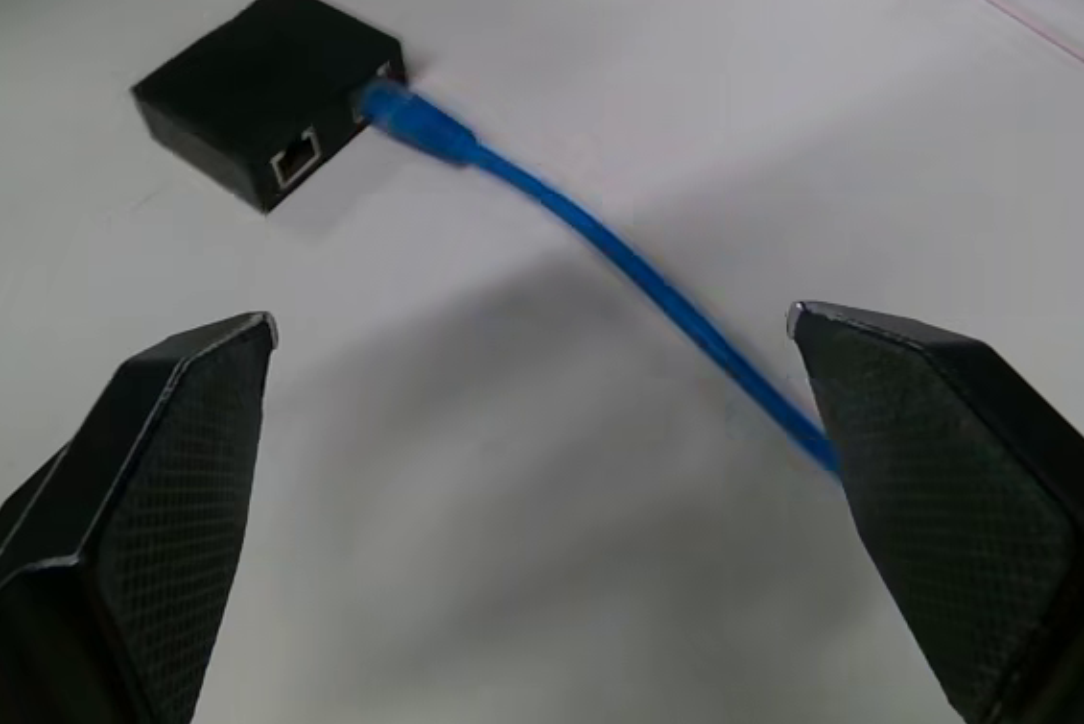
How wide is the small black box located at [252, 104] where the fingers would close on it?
Around 5.6 cm across.
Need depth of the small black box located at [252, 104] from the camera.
The camera is 18.2 cm from the small black box located at [252, 104].
